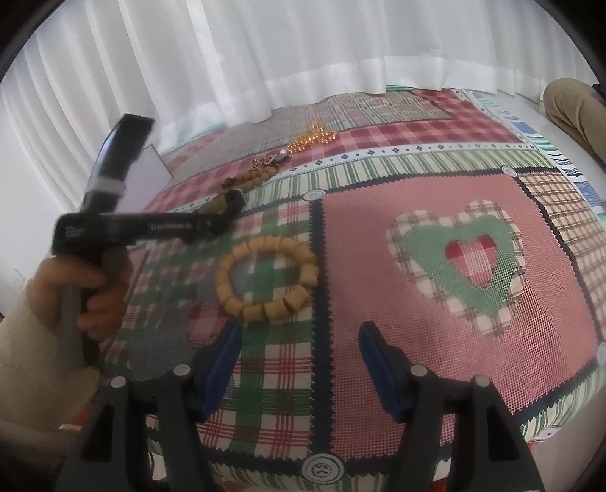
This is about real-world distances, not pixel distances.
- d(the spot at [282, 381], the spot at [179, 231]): 0.13 metres
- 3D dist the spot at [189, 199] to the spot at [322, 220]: 0.24 metres
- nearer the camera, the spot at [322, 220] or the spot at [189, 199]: the spot at [322, 220]
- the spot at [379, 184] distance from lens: 0.22 metres
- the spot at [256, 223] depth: 0.24 metres
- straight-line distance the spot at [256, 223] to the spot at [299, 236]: 0.06 metres
